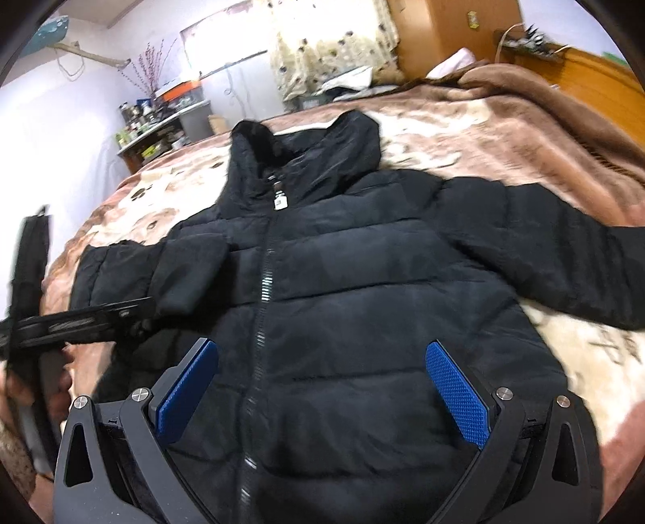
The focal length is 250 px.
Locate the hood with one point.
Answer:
(289, 156)

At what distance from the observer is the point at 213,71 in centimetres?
130.3

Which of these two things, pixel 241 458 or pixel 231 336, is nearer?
pixel 241 458

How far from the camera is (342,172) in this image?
309 millimetres

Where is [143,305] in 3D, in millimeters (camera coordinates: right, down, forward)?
(-178, 35, 201)

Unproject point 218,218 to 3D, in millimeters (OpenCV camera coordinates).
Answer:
(-153, -77, 344)

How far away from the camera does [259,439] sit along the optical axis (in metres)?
0.140

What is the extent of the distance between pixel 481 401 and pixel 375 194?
0.260m

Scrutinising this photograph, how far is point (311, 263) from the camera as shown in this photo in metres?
0.244

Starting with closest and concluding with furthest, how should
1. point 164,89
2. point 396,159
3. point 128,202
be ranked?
point 396,159
point 128,202
point 164,89

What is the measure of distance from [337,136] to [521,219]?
28.1 centimetres

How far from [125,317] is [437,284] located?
30.3 centimetres

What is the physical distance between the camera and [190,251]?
254 mm

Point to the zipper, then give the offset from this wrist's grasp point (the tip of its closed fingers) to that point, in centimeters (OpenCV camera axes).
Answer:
(265, 290), offset (-5.5, -1.7, 10.8)

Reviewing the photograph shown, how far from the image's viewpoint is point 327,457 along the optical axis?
0.121m

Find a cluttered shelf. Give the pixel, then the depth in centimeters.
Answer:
[160,120], 127.7 centimeters

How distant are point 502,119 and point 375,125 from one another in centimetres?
36.7

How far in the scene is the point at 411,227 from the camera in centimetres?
23.9

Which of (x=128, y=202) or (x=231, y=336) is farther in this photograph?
(x=128, y=202)

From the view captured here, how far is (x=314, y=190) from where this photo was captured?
0.319 meters
